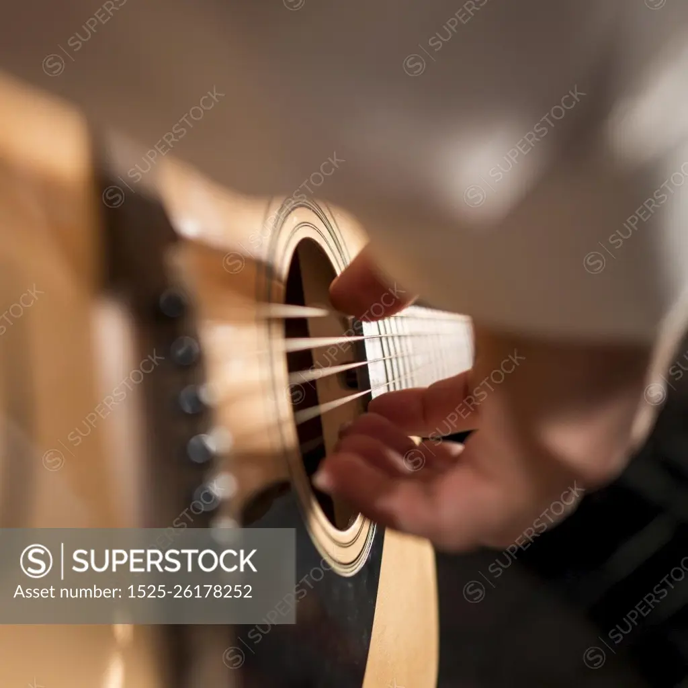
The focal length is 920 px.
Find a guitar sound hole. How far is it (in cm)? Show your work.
Pixel: (324, 365)
Endpoints: (308, 239), (332, 524)
Size in the image = √((332 − 308)² + (524 − 239)²) = 286 px
Actual size ≈ 10.0 cm
Distance = focal length × actual size ÷ size in the image = 920 × 10.0 ÷ 286 = 32.2 cm
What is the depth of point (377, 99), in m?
0.315
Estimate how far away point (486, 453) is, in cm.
31.4
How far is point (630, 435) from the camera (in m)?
0.324
